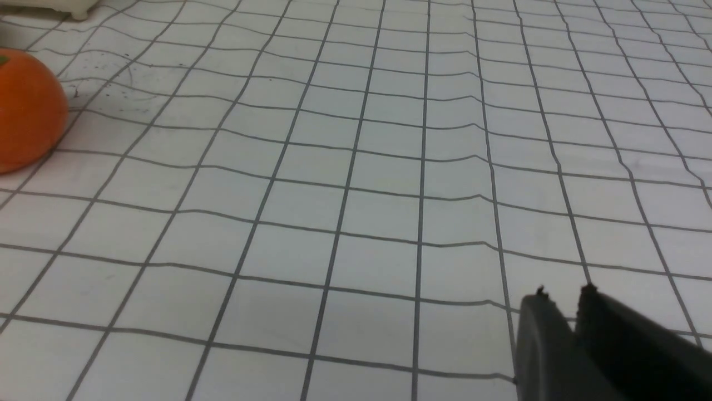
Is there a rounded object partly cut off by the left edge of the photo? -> Yes
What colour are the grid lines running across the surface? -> Dark grey or black
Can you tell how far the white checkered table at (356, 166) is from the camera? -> approximately 33.6 cm
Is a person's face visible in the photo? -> No
